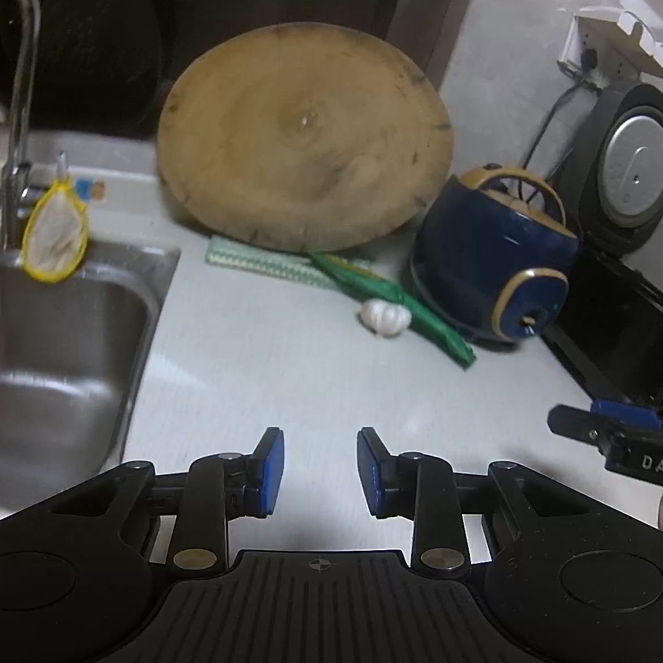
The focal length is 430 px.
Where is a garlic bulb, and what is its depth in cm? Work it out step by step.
Position in the image: (387, 318)
Opposite edges: (360, 311), (408, 325)
Size in pixels = √((408 - 360)² + (325 - 311)²) = 50 px
Physical size ≈ 5.6 cm
Distance from the camera = focal length × physical size / size in pixels = 430 × 5.6 / 50 = 48.2 cm
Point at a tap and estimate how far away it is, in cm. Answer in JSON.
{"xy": [15, 171], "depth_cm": 39.6}
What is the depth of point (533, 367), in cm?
53.4
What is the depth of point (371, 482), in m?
0.114
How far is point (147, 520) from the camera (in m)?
0.078
